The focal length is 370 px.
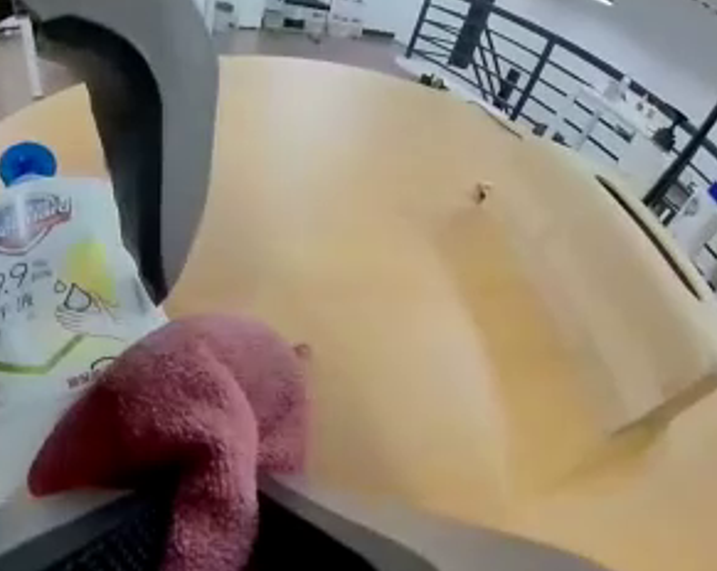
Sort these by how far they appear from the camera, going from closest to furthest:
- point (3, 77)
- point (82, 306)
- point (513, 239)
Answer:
point (82, 306) < point (513, 239) < point (3, 77)

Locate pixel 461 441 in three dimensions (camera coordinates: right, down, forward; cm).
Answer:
(5.2, 7.3, 17.9)

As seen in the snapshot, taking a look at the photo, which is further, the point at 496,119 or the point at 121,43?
the point at 496,119

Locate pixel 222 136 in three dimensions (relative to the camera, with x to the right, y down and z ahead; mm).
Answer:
(-106, -126, 284)

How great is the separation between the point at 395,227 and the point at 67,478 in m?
0.247

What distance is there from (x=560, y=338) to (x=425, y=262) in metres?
0.109

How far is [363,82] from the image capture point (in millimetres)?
504

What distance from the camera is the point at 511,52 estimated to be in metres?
3.446

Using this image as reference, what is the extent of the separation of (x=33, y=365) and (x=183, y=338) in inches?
1.82

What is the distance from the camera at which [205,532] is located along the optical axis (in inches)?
2.79

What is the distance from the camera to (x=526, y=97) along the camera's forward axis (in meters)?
3.283

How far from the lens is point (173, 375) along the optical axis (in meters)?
0.087

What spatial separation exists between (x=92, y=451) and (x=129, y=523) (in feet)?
0.075

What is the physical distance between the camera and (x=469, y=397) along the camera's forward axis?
0.651ft

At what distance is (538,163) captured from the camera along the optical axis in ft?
1.725

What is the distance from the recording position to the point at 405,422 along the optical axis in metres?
0.174

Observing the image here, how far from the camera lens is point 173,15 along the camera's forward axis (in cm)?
6.3

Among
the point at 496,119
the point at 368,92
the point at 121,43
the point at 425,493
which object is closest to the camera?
the point at 121,43

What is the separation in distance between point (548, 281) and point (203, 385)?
0.942 feet

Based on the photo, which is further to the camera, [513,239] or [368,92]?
[368,92]

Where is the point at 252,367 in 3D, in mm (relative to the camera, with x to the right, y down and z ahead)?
(-29, 24, 102)

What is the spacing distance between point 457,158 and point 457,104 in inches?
9.12

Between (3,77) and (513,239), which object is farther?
(3,77)
